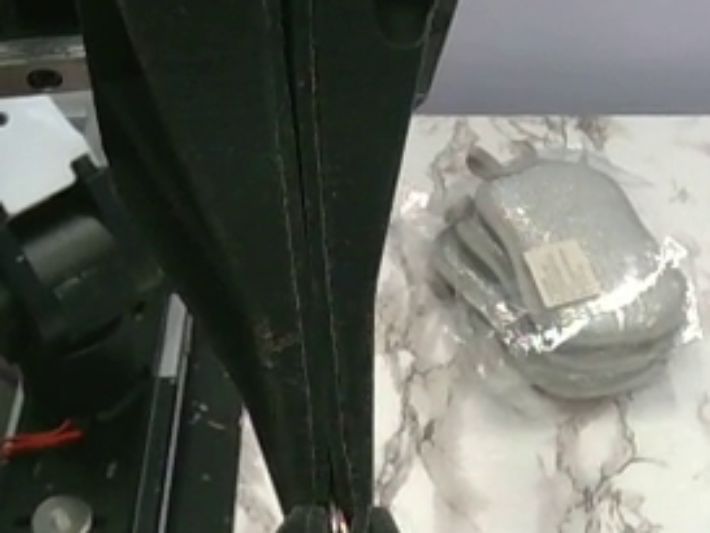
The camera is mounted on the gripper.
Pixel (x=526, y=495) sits 52 centimeters from the camera.
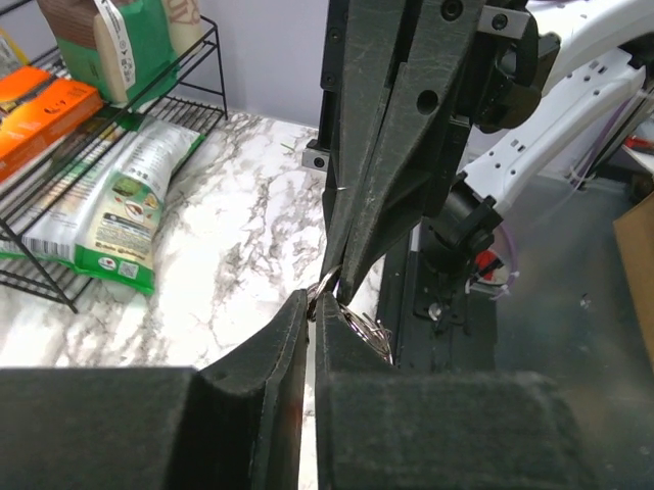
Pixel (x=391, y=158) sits 15 centimeters from the camera.
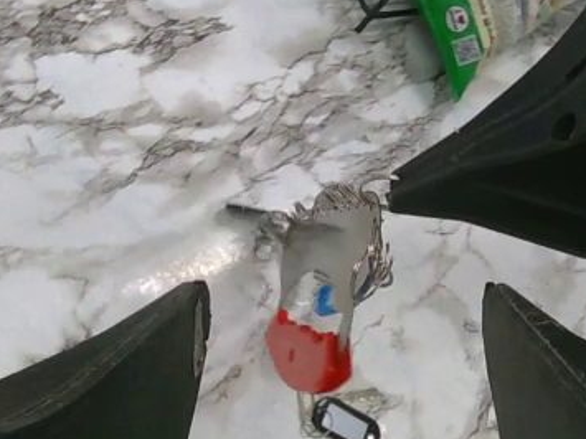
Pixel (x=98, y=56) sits 40 centimeters from the camera.
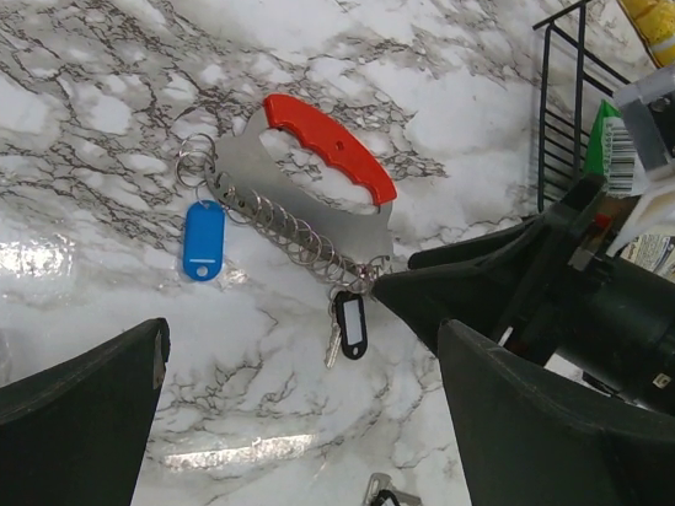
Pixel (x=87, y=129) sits 26 centimeters from the camera.
